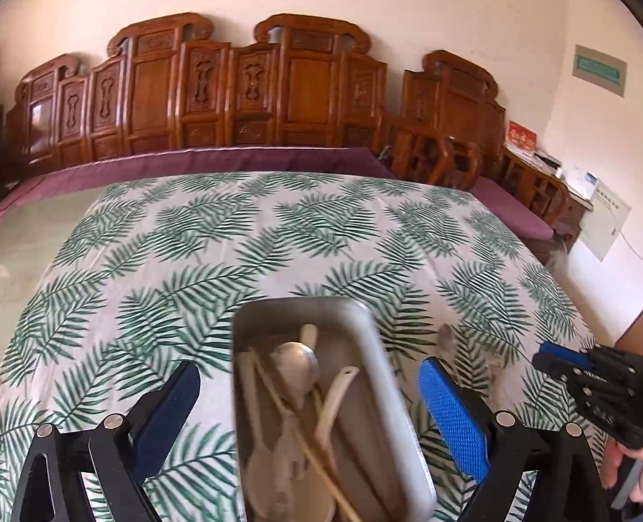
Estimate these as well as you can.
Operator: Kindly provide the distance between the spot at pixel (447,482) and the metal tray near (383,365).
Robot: 13.1 centimetres
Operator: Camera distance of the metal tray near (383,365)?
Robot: 21.1 centimetres
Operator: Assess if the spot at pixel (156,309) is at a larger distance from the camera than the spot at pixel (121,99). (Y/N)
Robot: N
